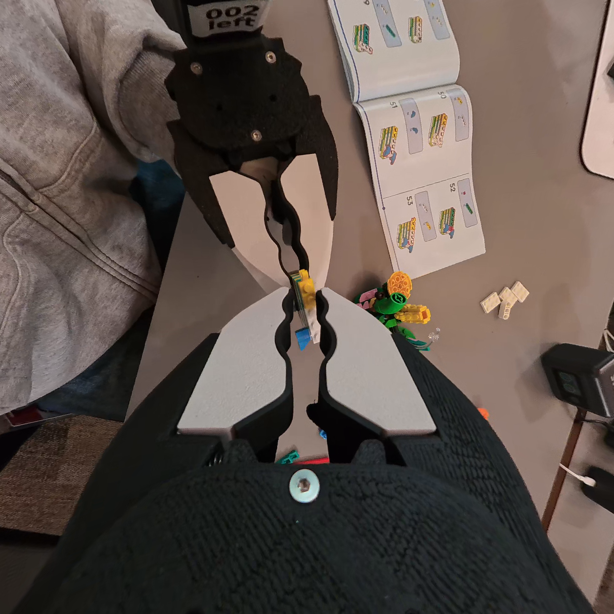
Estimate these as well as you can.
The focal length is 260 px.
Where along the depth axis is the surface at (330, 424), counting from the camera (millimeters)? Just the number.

74

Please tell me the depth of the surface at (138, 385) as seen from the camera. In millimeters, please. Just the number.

246

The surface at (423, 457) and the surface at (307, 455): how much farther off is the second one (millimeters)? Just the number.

234

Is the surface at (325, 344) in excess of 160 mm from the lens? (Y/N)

N.

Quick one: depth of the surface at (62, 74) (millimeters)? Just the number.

170

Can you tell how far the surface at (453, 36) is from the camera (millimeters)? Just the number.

271

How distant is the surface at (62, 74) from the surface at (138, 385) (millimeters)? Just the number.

241

